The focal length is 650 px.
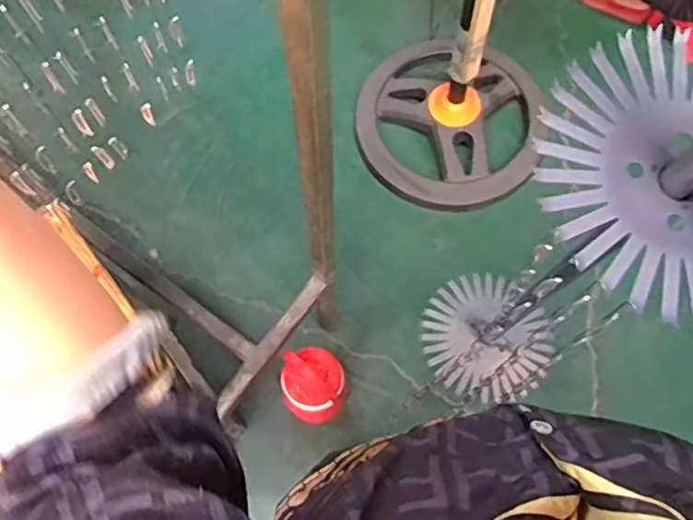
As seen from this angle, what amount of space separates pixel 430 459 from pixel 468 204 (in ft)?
4.189

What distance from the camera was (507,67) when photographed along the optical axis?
1.712 metres

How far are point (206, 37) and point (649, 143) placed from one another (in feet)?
4.850

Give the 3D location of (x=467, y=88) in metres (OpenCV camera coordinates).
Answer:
(0.299, -0.422, 1.612)

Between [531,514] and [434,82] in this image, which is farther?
[434,82]

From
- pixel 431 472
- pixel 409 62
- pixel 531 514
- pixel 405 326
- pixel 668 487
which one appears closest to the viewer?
pixel 531 514

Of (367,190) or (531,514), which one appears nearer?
(531,514)

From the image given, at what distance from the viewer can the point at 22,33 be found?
17.67 inches

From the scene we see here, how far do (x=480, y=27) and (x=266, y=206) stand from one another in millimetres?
647

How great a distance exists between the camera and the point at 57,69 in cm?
49.5

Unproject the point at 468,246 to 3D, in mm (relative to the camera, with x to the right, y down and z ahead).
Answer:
(297, -33, 1591)

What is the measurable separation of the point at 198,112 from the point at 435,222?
0.658 meters

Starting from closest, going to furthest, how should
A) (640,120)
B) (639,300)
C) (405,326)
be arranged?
(639,300)
(640,120)
(405,326)

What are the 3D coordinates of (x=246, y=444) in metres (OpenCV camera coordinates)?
(-0.213, 0.394, 1.393)

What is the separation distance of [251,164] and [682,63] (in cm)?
127.0

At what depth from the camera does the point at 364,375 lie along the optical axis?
1443mm

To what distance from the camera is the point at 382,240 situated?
1.593 meters

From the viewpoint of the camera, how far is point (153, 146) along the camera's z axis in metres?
1.620

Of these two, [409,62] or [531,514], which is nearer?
[531,514]

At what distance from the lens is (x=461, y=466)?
0.364 m

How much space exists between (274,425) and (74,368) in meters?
1.143

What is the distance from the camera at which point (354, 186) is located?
5.301ft

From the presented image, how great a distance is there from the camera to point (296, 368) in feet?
3.920
